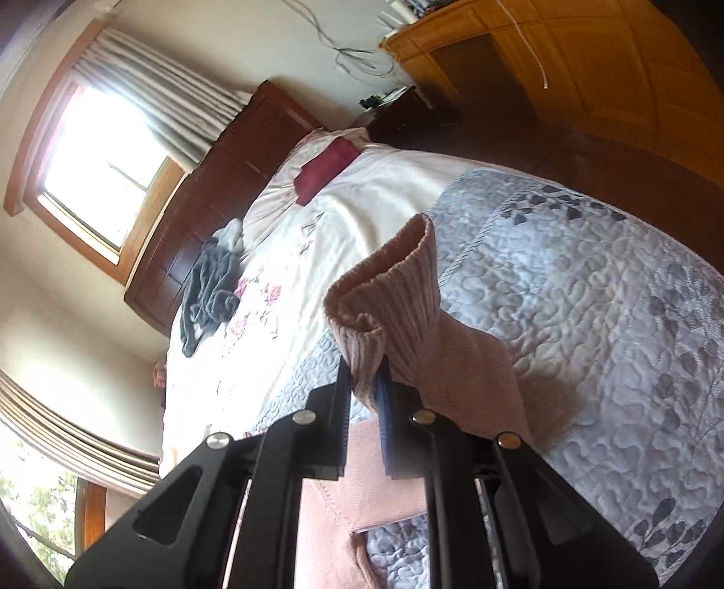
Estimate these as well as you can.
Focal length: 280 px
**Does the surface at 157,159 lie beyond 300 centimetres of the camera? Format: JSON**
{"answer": false}

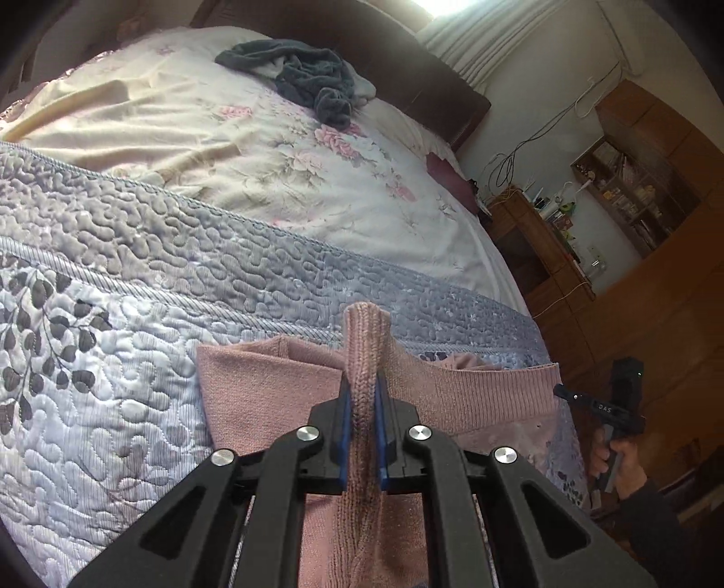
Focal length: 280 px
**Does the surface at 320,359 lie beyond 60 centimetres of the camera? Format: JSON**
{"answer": false}

